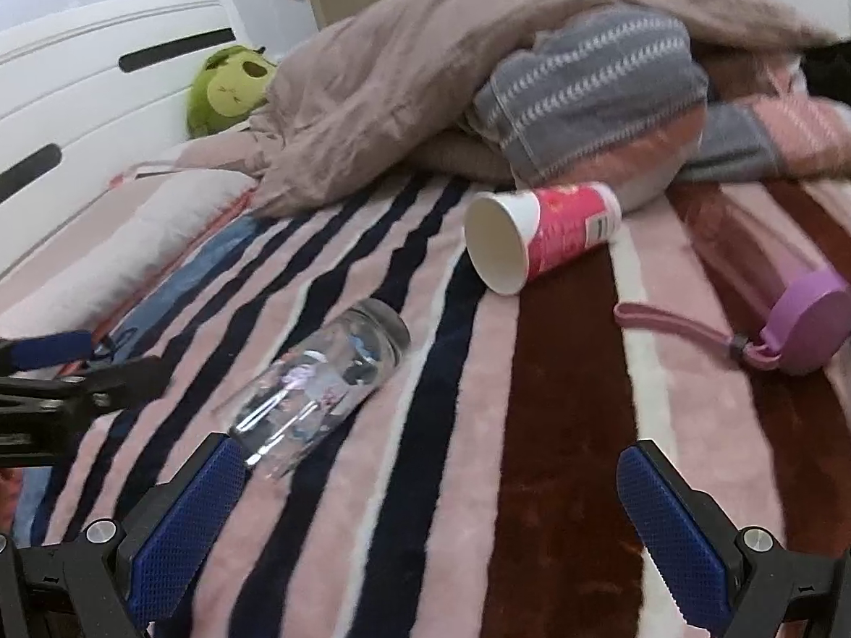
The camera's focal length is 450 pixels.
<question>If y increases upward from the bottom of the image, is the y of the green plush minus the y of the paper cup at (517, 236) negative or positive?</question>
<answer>positive</answer>
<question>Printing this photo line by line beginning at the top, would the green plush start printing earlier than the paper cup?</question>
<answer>yes</answer>
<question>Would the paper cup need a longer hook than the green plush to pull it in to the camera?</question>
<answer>no</answer>
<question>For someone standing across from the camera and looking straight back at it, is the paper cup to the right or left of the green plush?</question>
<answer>left</answer>
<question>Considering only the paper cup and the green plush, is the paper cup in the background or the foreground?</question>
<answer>the foreground</answer>
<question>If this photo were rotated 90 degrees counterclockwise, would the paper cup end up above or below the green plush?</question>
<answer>above</answer>
